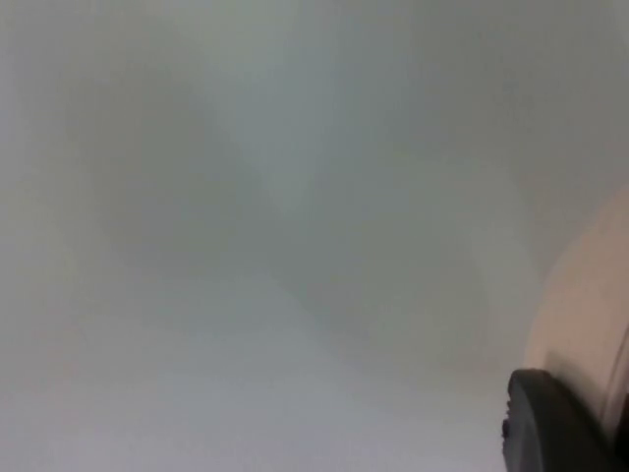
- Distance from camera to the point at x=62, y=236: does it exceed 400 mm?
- No.
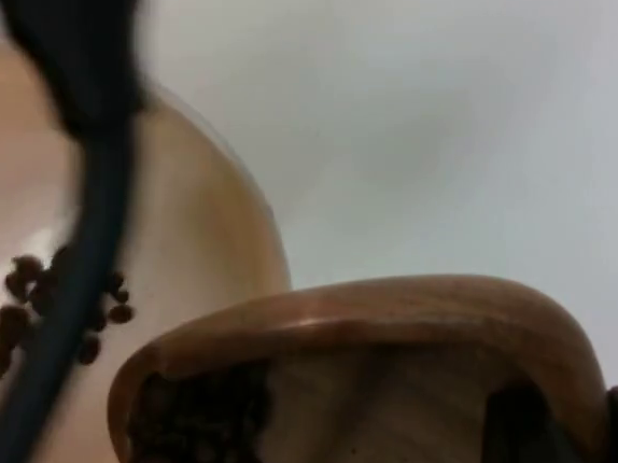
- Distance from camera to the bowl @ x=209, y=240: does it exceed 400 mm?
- No.
